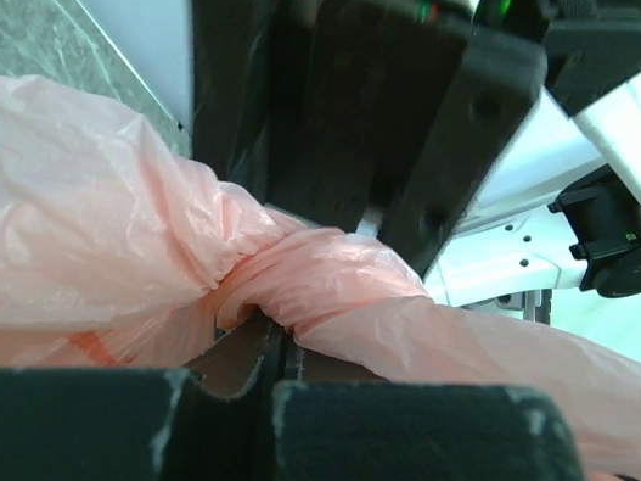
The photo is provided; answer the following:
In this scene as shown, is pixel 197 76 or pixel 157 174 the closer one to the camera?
pixel 157 174

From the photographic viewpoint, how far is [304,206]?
0.188 m

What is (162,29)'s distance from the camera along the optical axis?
0.544 m

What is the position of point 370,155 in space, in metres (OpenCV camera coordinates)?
(0.016, -0.028, 0.156)

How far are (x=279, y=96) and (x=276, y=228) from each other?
0.063 meters

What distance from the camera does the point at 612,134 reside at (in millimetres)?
267

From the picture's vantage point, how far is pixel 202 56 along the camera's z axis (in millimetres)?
131

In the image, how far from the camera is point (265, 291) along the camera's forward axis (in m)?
0.103

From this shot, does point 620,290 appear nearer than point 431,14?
No

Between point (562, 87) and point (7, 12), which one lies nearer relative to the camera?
point (562, 87)

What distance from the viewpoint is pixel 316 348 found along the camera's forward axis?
0.092m

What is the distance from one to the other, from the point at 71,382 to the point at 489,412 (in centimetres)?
2.9

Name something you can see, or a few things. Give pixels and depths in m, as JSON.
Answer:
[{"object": "bag", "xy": [327, 279], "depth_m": 0.098}]

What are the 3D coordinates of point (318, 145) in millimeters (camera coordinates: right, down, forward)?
(-1, -32, 162)

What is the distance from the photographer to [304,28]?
0.434ft

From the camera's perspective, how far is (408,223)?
138 millimetres

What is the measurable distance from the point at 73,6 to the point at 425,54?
1.490 ft

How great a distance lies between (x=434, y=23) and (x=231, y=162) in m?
0.069
